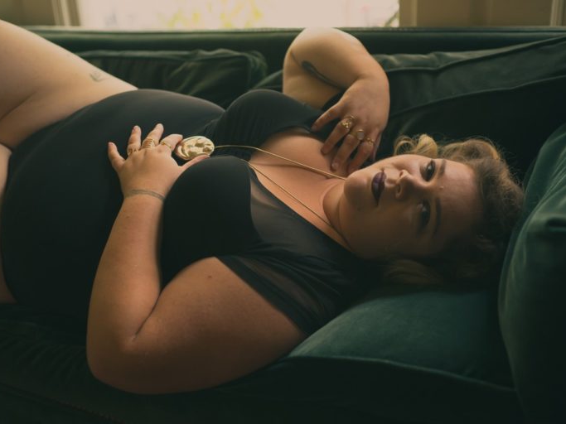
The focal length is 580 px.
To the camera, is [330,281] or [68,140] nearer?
[330,281]

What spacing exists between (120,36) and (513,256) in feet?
5.57

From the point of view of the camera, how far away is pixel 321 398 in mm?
970

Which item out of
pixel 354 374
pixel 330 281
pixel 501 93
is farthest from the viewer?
pixel 501 93

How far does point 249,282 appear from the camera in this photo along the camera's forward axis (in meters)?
1.00

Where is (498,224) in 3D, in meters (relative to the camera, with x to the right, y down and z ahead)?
(0.43, 0.02, 1.16)

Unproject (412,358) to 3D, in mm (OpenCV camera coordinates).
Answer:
(199, 225, 897)

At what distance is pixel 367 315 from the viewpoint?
1009mm

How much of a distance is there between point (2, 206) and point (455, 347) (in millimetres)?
1014

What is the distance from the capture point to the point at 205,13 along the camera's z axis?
2529mm

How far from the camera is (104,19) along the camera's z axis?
2.73m

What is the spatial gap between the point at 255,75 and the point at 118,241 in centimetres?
92

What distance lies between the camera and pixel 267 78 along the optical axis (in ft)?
5.84

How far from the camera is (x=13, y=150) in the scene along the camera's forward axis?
1.47 m

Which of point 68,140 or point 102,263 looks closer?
point 102,263

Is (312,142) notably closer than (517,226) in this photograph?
No

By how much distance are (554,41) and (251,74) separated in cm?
86

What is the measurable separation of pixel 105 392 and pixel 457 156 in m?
0.88

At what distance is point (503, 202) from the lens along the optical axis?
1164 mm

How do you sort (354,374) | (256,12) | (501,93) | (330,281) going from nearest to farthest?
(354,374)
(330,281)
(501,93)
(256,12)

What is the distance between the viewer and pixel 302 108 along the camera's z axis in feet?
4.70

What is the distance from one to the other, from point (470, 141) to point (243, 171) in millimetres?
525

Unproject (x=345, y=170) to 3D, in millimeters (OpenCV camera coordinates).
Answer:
(151, -101, 1397)
